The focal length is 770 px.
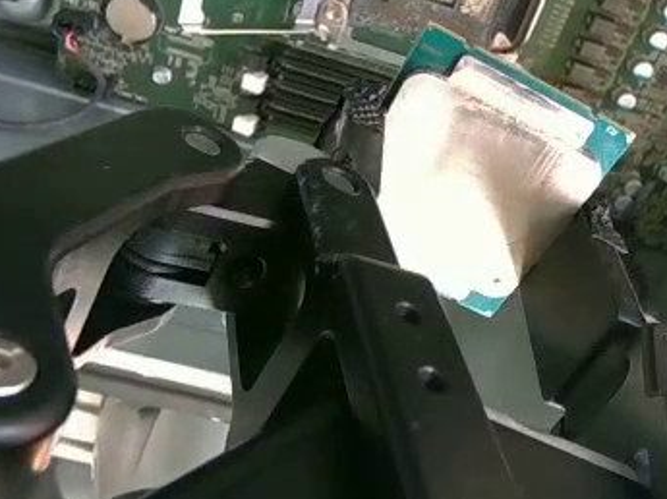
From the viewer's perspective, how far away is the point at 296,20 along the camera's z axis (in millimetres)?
311

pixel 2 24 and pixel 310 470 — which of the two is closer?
pixel 310 470

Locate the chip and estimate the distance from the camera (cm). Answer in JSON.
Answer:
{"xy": [484, 167], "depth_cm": 14.1}

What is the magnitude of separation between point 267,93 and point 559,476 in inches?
10.44

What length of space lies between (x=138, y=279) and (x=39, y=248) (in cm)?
2.8

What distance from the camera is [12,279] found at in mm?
72

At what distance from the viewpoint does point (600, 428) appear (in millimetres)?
107

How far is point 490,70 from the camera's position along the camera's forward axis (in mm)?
132

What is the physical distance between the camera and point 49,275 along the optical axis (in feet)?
0.245

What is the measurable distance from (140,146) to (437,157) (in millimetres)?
61

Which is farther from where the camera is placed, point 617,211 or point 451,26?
point 617,211

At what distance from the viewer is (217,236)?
4.16 inches

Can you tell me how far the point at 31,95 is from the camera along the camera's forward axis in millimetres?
334

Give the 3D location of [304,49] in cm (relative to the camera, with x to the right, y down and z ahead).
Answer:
(-1.1, -8.3, 32.0)

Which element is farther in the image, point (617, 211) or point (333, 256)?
point (617, 211)

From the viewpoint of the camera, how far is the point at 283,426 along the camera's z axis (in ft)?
0.253

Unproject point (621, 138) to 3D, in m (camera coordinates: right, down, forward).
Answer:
(0.053, -0.021, 0.136)

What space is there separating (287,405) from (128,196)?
31 millimetres
